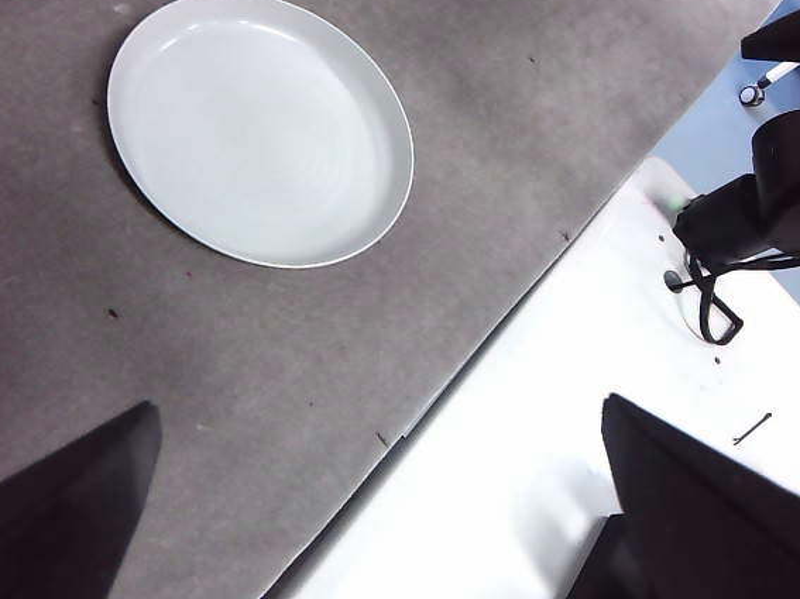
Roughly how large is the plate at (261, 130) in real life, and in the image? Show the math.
Physical size ~ 18.7 cm
Opposite edges: (119, 51), (401, 208)
Apparent size = sqrt((401 - 119)**2 + (208 - 51)**2) = 323 px
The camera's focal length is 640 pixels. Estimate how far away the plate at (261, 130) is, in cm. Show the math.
Distance from the camera = focal length * physical size / apparent size = 640 * 18.7 / 323 = 37.1 cm
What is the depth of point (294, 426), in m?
0.344
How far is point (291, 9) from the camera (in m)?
0.423
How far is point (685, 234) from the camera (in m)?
0.537
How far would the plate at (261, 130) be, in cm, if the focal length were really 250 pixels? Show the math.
Distance from the camera = focal length * physical size / apparent size = 250 * 18.7 / 323 = 14.5 cm
